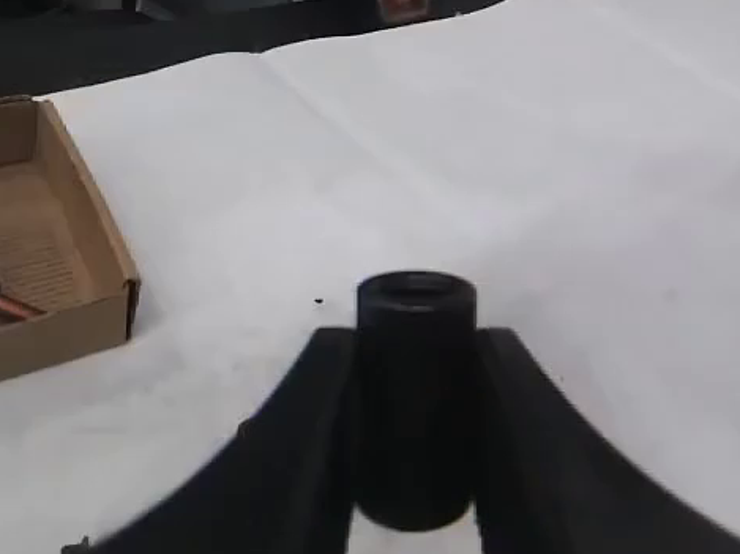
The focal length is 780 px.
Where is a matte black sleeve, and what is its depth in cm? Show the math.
Position in the image: (414, 425)
Endpoints: (412, 531), (419, 272)
Size in the image = √((419 − 412)² + (531 − 272)²) = 259 px
Real size ≈ 3.6 cm
Distance from the camera = focal length × real size ÷ size in the image = 780 × 3.6 ÷ 259 = 10.8 cm
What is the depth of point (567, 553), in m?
0.063
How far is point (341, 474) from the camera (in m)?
0.099
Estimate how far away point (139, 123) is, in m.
0.501
